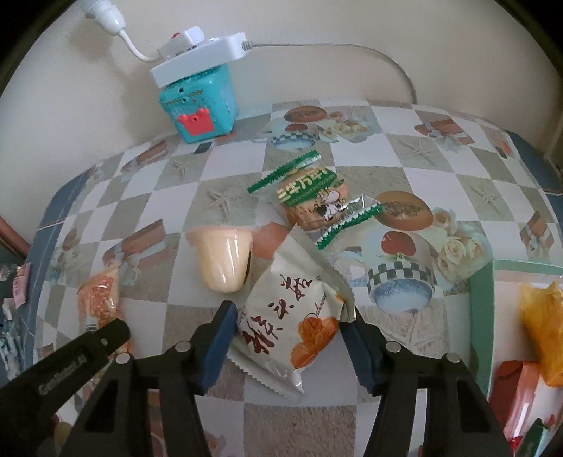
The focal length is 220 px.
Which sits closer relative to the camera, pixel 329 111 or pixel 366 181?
pixel 366 181

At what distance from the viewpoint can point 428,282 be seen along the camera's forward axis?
0.405 ft

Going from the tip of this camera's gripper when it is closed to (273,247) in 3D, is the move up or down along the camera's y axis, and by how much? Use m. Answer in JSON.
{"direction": "up", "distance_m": 0.037}

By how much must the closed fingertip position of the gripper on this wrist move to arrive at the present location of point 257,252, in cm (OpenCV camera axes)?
(-2.1, -3.3, 2.3)

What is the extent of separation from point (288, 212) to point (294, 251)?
0.102 feet

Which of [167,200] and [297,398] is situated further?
[167,200]

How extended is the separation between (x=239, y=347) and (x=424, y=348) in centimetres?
11.1

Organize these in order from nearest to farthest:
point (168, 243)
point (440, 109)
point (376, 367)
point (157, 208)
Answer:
point (376, 367)
point (168, 243)
point (157, 208)
point (440, 109)

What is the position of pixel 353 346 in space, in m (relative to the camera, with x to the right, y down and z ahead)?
(0.031, 0.044, 0.087)

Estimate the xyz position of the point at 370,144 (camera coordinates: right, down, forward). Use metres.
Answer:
(0.088, -0.108, 0.195)

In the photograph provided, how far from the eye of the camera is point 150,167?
23.7 centimetres

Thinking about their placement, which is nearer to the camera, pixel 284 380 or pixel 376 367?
pixel 376 367

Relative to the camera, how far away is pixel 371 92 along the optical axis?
23.7 cm

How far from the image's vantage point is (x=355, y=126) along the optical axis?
0.702 feet

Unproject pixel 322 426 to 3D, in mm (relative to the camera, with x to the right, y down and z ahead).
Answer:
(21, 104, 92)

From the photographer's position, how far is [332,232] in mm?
141

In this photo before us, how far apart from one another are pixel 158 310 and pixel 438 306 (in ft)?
0.66

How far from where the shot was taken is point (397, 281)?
0.13 meters

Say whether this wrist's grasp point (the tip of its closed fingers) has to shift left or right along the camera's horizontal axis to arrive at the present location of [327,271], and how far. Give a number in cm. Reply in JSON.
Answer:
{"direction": "right", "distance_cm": 2.1}

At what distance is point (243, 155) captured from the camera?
210 mm

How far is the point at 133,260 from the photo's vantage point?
167 mm

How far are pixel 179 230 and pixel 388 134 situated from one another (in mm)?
241

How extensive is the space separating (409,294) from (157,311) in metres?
0.18

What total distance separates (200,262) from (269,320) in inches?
2.13

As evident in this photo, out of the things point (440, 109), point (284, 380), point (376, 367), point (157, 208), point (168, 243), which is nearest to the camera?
point (376, 367)

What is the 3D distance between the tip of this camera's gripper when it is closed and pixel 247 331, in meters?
0.03

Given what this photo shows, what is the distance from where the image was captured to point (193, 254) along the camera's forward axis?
160 millimetres
